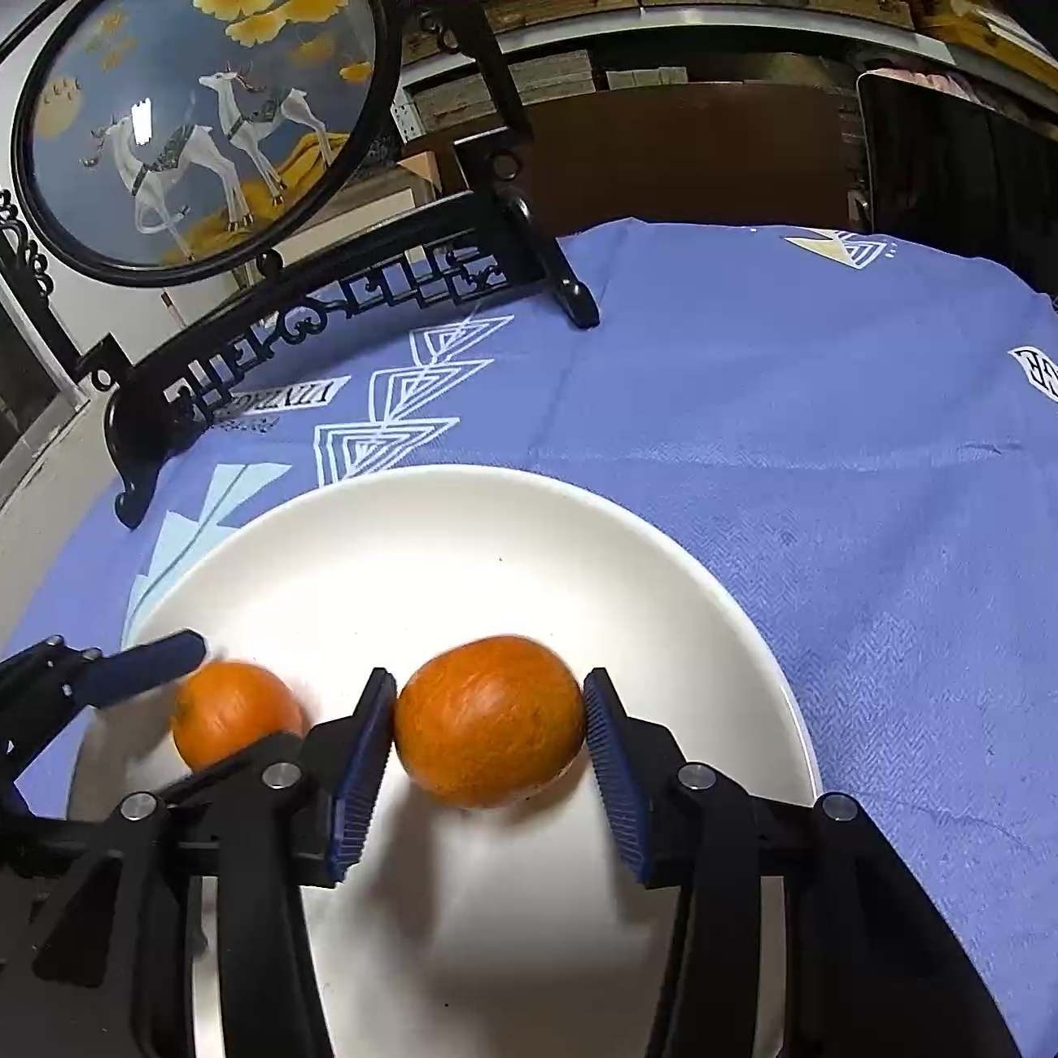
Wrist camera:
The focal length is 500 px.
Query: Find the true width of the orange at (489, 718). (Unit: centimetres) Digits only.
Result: 4.4
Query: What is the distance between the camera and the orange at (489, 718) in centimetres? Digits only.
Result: 10.0
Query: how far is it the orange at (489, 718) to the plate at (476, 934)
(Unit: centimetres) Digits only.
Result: 6.7
